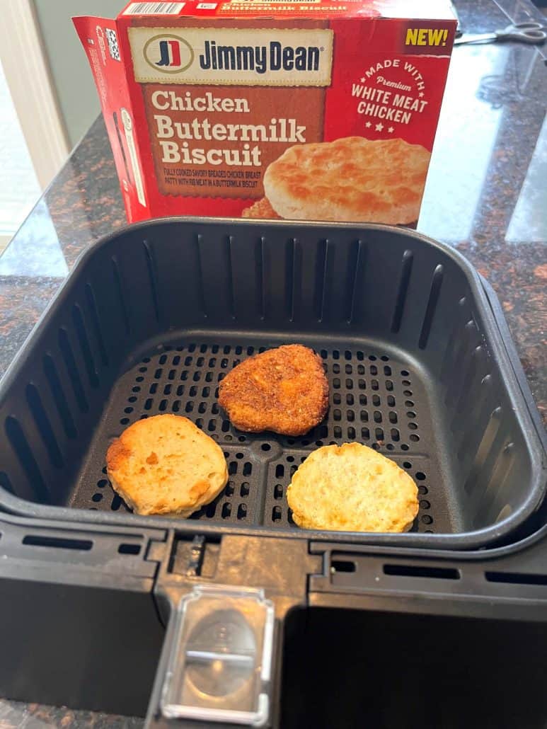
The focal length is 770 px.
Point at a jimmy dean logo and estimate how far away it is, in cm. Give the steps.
Location: (232, 55)
Edge pixels: (131, 54), (331, 58)
Size in the image = √((331 - 131)² + (58 - 54)²) = 200 px
Real size ≈ 12.2 cm
Depth = focal length · real size / size in the image = 770 · 12.2 / 200 = 47.0 cm
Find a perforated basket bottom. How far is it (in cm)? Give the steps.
Location: (272, 458)
Edge pixels: (100, 422), (430, 434)
Size in the image = √((430 - 100)² + (434 - 422)²) = 330 px
Real size ≈ 21.7 cm
Depth = focal length · real size / size in the image = 770 · 21.7 / 330 = 50.6 cm
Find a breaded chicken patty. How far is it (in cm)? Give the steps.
Location: (277, 391)
Edge pixels: (220, 403), (327, 382)
Size in the image = √((327 - 220)² + (403 - 382)²) = 109 px
Real size ≈ 7.1 cm
Depth = focal length · real size / size in the image = 770 · 7.1 / 109 = 50.2 cm
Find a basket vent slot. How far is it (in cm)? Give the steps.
Location: (422, 572)
Edge pixels: (383, 568), (460, 575)
Size in the image = √((460 - 383)² + (575 - 568)²) = 77 px
Real size ≈ 3.3 cm
Depth = focal length · real size / size in the image = 770 · 3.3 / 77 = 33.0 cm
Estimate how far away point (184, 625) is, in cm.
31.7
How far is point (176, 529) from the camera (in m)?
0.34
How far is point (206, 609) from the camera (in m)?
0.32
